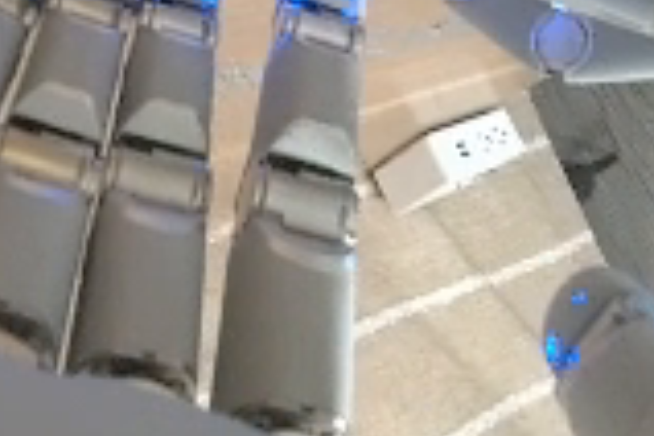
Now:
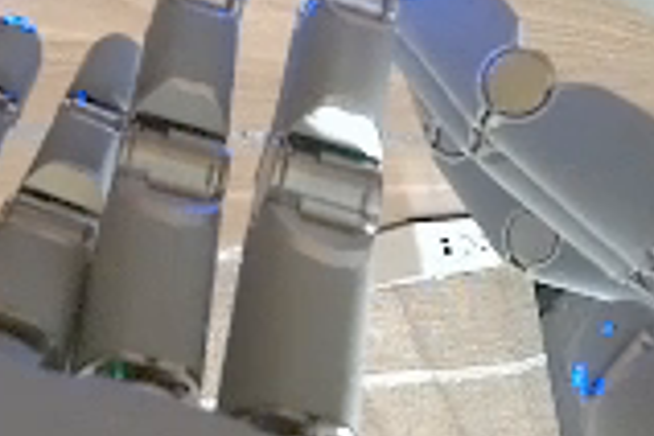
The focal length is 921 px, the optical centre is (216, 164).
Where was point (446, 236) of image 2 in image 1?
[460, 140]
